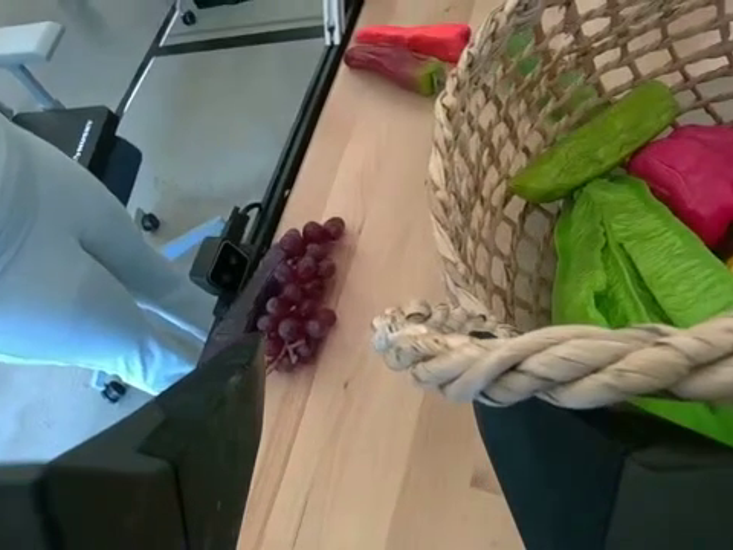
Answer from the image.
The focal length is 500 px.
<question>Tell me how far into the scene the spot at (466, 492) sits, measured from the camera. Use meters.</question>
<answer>0.339</answer>
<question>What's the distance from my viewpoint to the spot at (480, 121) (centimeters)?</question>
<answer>30.4</answer>
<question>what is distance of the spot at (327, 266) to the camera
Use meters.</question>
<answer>0.422</answer>
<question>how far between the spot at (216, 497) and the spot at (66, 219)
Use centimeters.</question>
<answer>79.4</answer>
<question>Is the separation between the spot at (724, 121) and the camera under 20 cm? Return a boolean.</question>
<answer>false</answer>
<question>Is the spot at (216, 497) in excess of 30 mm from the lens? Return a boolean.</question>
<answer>true</answer>
